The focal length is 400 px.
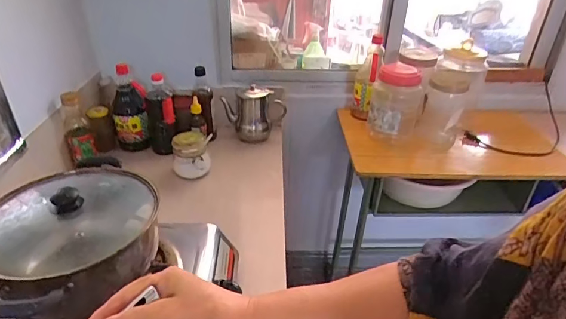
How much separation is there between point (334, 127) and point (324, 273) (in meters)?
0.67

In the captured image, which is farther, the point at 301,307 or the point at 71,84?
the point at 71,84

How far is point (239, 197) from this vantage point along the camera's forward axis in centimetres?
144.7

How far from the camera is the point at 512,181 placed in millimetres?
1042

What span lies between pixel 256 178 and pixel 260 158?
108 millimetres

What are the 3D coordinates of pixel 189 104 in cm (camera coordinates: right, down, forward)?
(-26.3, -15.5, 112.8)

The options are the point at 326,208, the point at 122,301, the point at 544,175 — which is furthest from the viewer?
the point at 326,208

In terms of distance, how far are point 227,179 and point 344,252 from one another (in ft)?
1.96

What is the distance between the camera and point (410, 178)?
3.388 feet

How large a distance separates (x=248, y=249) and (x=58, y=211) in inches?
43.16

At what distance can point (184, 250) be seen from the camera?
2.391ft

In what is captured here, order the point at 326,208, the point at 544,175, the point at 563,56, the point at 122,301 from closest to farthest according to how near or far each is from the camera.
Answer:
the point at 122,301 → the point at 544,175 → the point at 563,56 → the point at 326,208

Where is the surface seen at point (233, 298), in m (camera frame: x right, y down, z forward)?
(-0.042, 0.118, 0.340)

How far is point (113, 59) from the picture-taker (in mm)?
1156

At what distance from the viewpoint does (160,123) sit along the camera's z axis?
1125 millimetres

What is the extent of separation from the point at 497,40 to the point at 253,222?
3.507 feet

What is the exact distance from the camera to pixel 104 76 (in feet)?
3.95

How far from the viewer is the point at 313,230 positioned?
157.1 cm

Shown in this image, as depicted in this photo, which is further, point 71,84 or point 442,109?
point 71,84

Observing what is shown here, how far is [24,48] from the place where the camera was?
1.20 metres

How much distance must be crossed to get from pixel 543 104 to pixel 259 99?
0.87 metres

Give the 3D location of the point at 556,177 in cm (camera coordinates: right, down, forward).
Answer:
(69.8, 4.5, 102.2)

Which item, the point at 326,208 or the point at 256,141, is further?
the point at 326,208
